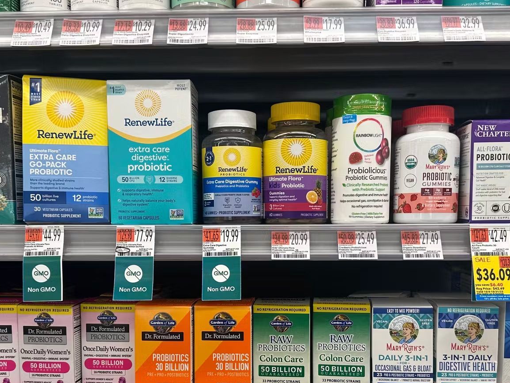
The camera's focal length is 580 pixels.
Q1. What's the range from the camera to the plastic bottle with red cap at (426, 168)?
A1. From the lens, the plastic bottle with red cap at (426, 168) is about 23.4 in away.

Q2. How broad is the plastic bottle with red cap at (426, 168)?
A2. Measured across, the plastic bottle with red cap at (426, 168) comes to 2.6 in.

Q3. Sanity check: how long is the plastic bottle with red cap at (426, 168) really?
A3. The estimated length of the plastic bottle with red cap at (426, 168) is 4.8 in.

